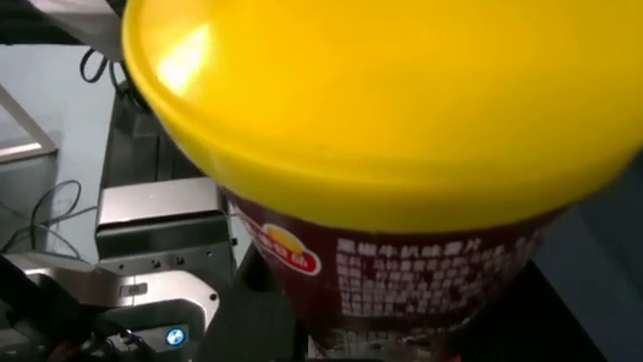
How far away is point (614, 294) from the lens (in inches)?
9.71

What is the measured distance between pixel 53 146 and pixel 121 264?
1523 millimetres

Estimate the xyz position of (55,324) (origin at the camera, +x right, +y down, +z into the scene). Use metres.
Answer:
(-0.204, 0.111, 0.317)

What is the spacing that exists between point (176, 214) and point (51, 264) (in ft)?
0.409

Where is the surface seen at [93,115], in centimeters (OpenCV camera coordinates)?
(-99.2, -28.5, 180.1)

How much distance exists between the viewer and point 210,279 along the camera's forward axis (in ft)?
1.460

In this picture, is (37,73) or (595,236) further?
(37,73)

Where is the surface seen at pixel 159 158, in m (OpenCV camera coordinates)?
(-0.202, -0.028, 0.514)

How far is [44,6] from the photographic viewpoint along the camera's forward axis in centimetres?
41.8

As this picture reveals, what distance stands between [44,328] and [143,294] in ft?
0.393

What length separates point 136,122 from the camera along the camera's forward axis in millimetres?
545

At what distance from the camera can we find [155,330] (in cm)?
41.4

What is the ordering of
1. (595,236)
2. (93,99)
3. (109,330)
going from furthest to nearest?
(93,99)
(109,330)
(595,236)

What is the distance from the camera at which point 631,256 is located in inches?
10.30

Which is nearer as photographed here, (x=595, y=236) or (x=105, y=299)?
(x=595, y=236)

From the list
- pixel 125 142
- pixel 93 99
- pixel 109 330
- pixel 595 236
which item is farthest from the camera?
pixel 93 99

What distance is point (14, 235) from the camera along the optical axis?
147.7 centimetres

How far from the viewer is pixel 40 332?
0.304 m

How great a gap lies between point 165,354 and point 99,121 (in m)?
1.653

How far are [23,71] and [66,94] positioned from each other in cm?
32.6

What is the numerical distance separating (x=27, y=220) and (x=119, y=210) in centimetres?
134.7

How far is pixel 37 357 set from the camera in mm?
318
